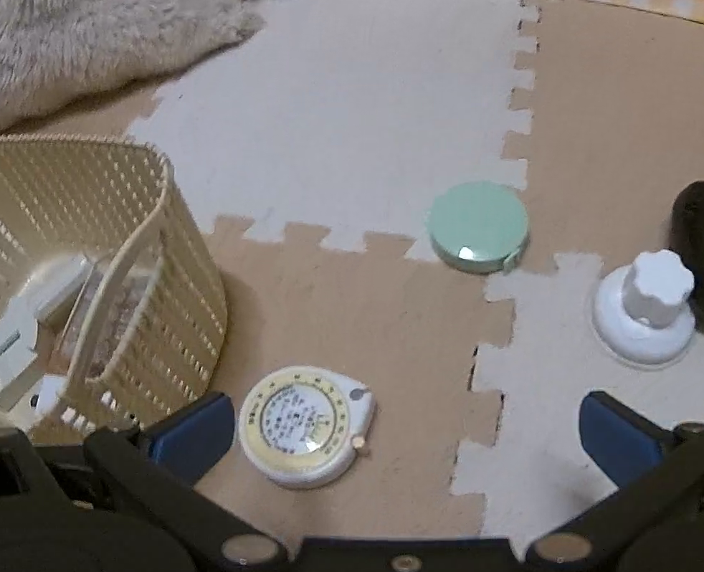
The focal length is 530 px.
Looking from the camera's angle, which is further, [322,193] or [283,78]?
[283,78]

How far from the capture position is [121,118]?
1.289 ft

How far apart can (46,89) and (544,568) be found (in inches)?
18.76

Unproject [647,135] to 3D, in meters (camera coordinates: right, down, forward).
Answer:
(0.184, -0.095, 0.289)

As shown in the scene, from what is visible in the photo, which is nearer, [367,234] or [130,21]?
[367,234]

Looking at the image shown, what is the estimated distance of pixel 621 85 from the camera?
0.32 meters

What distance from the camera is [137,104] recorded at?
1.315ft

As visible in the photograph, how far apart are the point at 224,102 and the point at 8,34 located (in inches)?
8.00

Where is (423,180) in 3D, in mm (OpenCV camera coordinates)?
(40, -60, 298)

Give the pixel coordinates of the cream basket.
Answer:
(42,269)

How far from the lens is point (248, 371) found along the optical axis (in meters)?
0.25

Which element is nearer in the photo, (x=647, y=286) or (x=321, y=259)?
(x=647, y=286)

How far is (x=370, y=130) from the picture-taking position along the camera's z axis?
0.33 meters

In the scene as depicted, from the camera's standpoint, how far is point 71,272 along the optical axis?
27.4 centimetres

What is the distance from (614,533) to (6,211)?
347mm

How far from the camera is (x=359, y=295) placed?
0.26m

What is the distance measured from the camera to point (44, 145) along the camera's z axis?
0.766 feet

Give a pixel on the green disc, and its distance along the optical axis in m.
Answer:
[478, 226], 0.256 m
